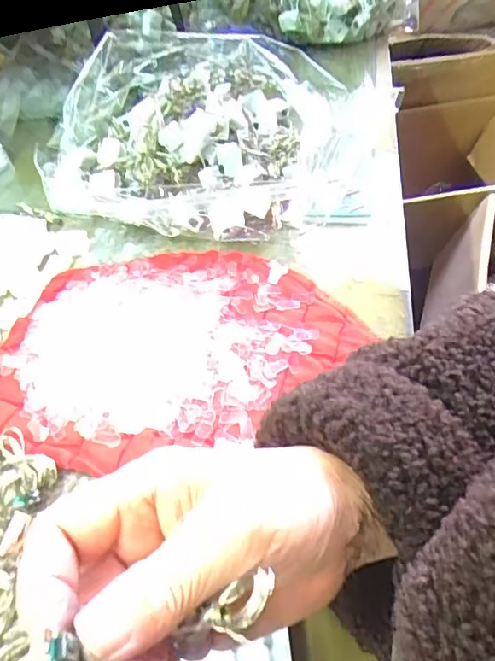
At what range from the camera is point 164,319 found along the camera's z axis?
395 millimetres

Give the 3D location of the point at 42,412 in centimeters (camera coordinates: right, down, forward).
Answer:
(-13.5, 5.4, 34.7)

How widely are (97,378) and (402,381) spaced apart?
21.7 centimetres

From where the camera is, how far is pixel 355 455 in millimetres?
196

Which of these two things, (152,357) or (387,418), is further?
(152,357)

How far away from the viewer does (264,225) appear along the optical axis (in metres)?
0.445

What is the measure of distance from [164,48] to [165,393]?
0.276m

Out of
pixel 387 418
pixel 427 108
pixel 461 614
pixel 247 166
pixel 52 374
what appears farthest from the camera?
pixel 427 108

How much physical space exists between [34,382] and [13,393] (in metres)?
0.015

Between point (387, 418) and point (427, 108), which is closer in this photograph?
point (387, 418)

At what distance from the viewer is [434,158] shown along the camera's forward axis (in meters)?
1.001

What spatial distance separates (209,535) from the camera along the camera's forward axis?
0.554 feet

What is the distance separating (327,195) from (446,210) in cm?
40.0

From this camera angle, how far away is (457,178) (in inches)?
42.91

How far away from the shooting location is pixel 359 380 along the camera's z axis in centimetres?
22.1

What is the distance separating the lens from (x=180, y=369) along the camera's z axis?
0.357m

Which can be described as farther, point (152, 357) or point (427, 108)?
point (427, 108)

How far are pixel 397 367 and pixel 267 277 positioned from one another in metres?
0.195

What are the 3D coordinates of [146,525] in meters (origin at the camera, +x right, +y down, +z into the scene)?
(-0.034, 0.066, 0.178)

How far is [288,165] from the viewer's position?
0.480 meters

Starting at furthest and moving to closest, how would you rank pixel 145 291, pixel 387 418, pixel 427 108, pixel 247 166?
pixel 427 108 → pixel 247 166 → pixel 145 291 → pixel 387 418

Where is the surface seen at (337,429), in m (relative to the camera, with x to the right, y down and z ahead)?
(0.035, 0.038, 0.202)

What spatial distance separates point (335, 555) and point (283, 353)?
0.600 ft
